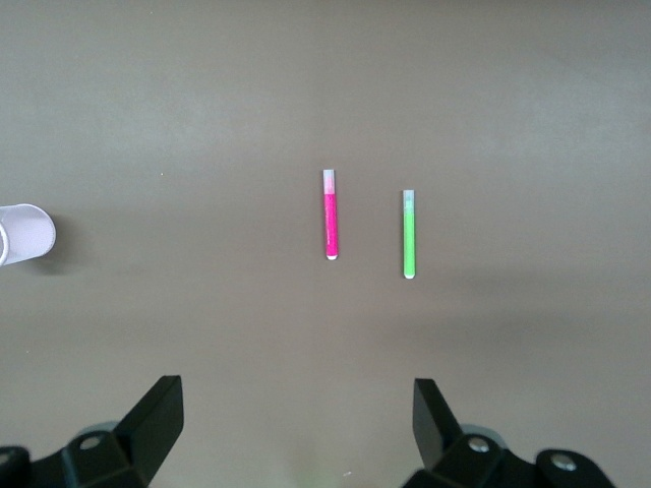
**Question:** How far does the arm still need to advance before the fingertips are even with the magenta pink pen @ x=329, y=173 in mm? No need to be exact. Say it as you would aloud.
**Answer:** four hundred twenty-seven millimetres

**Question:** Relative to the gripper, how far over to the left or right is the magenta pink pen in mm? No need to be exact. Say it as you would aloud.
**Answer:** sixteen millimetres to the right

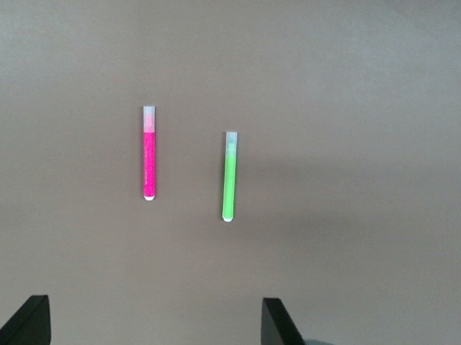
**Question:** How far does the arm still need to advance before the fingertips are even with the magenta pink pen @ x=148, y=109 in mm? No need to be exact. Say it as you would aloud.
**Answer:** three hundred forty-three millimetres

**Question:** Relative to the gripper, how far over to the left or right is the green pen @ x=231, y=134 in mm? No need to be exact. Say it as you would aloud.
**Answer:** eighty-two millimetres to the right

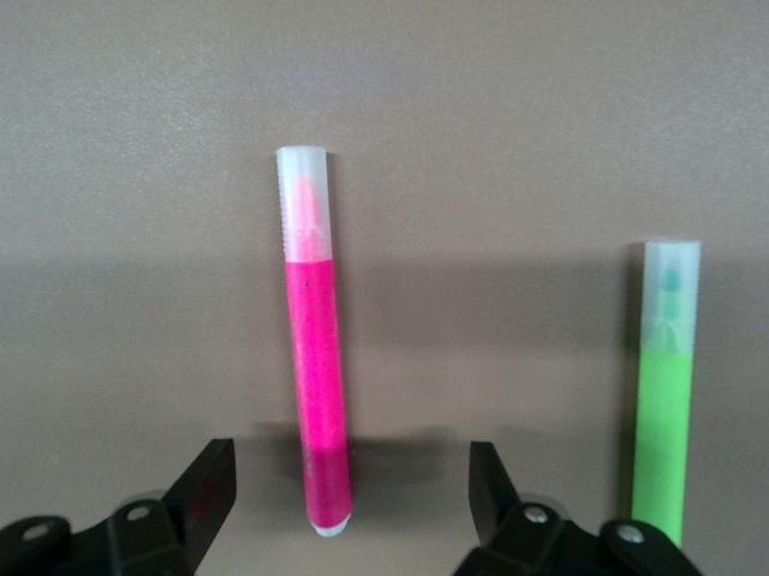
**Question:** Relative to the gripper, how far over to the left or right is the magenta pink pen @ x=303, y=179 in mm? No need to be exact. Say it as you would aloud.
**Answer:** fifteen millimetres to the left

